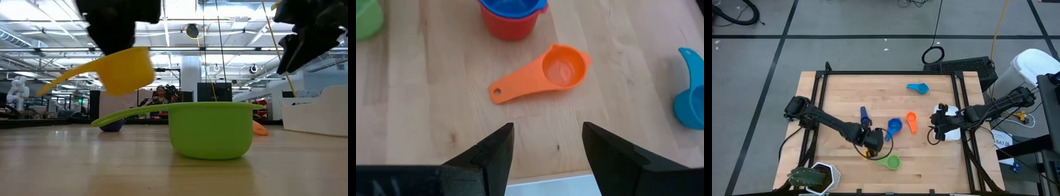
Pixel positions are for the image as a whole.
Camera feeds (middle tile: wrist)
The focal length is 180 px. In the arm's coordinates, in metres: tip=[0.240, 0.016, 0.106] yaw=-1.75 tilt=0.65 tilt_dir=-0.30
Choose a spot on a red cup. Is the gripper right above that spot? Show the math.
Red cup: at (508, 24)
Going straight down, the gripper lands at: (530, 139)
Gap right in the picture ≈ -0.032 m
Gap up in the picture ≈ 0.137 m
Picture right, in the arm's axes = (cos(yaw), sin(yaw)) = (cos(-1.75), sin(-1.75)) = (-0.178, -0.984)
Picture up, in the arm's axes = (-sin(yaw), cos(yaw)) = (0.984, -0.178)
Move = gap right × picture right + gap up × picture up = -0.032 × (-0.178, -0.984) + 0.137 × (0.984, -0.178) = (0.141, 0.007) m
Target = tip + move = (0.240, 0.016) + (0.141, 0.007) = (0.381, 0.023) m
Length of the move = √(0.141² + 0.007²) = 0.141 m
Lined up (within 0.02 m)? 0.141 ≥ 0.02, so no
